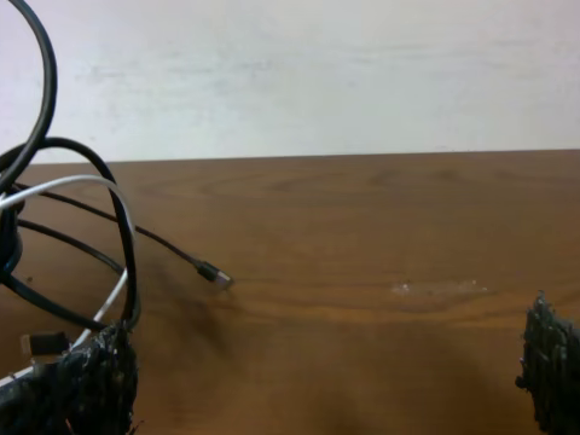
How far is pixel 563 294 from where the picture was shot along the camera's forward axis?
12.38 inches

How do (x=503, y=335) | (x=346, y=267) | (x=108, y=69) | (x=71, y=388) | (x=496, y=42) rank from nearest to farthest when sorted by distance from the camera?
(x=71, y=388) → (x=503, y=335) → (x=346, y=267) → (x=496, y=42) → (x=108, y=69)

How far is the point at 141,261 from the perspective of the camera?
430 millimetres

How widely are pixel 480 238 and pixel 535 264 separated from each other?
5.8 centimetres

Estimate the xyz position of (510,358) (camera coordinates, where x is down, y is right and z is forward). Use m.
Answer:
(0.102, 0.159, 0.271)

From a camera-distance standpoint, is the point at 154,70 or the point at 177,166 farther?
the point at 177,166

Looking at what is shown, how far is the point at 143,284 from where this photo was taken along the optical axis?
39.5cm

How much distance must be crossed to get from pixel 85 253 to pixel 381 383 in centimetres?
35.6

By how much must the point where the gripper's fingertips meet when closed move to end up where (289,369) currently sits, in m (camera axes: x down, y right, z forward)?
(0.077, -0.007, 0.195)

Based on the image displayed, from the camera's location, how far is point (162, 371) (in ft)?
0.996

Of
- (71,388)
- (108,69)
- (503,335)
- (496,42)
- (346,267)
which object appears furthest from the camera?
(108,69)

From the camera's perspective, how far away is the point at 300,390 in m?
0.273

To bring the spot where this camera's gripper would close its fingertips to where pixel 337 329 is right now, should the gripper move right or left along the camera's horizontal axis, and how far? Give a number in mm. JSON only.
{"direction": "right", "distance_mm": 32}

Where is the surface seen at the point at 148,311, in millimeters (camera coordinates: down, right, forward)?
(84, -127, 362)

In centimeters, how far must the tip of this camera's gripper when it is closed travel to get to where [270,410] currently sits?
19.5

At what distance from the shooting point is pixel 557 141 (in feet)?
1.794

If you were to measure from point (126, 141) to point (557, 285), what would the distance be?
0.628m

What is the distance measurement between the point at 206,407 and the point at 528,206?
396mm

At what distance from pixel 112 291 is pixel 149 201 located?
0.185 m

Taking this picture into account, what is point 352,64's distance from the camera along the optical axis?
21.10 inches

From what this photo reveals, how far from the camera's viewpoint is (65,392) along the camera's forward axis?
0.075 metres

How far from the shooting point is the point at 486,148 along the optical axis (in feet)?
1.860

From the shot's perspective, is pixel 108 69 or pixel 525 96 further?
pixel 108 69

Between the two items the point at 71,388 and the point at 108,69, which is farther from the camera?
the point at 108,69

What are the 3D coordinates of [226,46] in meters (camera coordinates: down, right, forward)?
(-0.239, -0.087, 0.552)

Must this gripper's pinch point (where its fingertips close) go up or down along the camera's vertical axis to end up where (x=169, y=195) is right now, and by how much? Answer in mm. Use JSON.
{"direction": "up", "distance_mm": 65}

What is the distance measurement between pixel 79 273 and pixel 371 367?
317 mm
